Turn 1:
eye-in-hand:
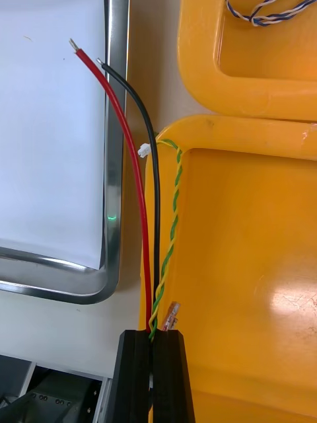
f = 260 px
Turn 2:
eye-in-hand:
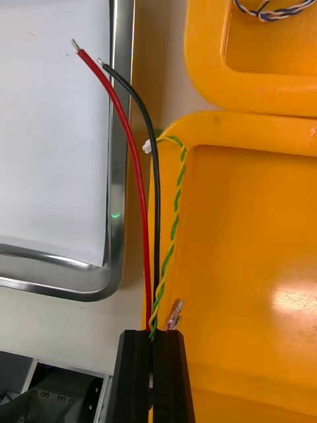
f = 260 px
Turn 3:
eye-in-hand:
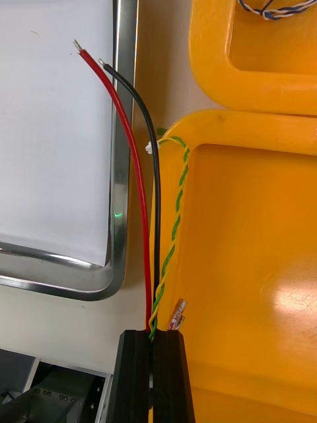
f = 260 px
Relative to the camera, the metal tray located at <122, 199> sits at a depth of 189 mm.
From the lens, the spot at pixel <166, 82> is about 175 mm away.
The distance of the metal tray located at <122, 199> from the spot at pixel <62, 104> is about 82 mm.
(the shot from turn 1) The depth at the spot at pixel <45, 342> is 301 mm.
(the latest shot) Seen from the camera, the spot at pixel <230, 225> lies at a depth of 204 mm.
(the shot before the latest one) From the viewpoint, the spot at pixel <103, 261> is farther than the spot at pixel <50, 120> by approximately 39 mm.
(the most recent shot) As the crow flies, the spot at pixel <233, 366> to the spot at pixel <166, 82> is 269 mm.
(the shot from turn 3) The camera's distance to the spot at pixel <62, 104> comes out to 188 mm.
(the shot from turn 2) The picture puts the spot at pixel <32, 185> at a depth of 218 mm.
